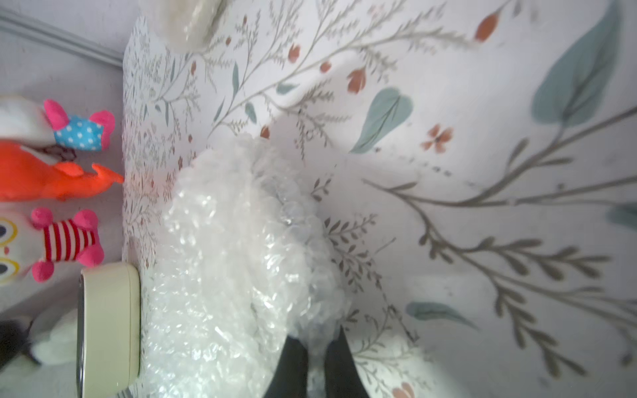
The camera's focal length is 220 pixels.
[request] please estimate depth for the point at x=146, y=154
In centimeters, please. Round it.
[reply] 39 centimeters.
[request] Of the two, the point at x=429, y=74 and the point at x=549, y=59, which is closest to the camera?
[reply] The point at x=549, y=59.
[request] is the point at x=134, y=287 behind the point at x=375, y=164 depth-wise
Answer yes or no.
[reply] Yes.
